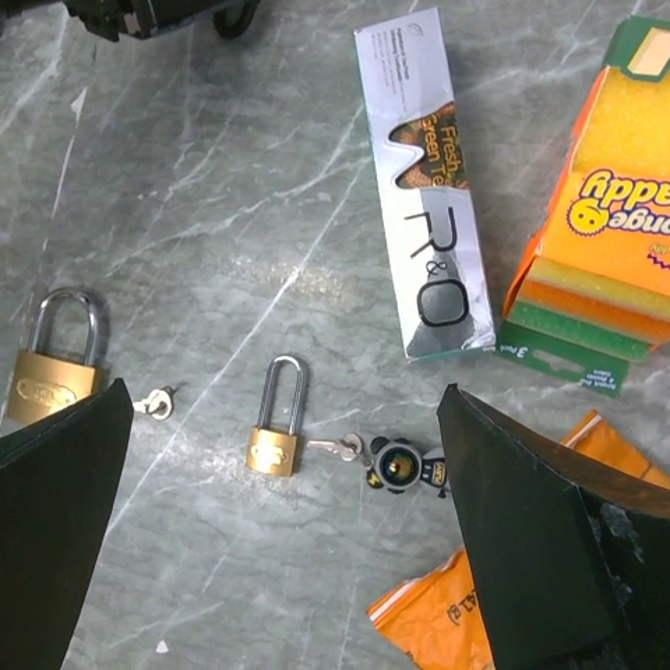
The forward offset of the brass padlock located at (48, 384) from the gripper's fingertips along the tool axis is 13.1 cm.
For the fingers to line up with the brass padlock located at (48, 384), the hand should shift 17.1 cm to the left.
